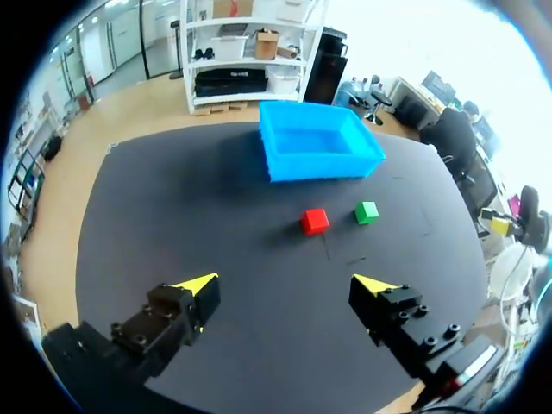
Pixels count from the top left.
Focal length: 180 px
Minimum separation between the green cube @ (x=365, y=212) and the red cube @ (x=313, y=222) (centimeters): 7.2
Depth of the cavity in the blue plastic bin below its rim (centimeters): 6.6
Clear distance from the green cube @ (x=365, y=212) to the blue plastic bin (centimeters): 6.4
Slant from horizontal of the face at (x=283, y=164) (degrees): 85
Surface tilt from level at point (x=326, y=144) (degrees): 2
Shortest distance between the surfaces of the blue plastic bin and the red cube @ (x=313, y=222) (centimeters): 7.1
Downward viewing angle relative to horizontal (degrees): 60
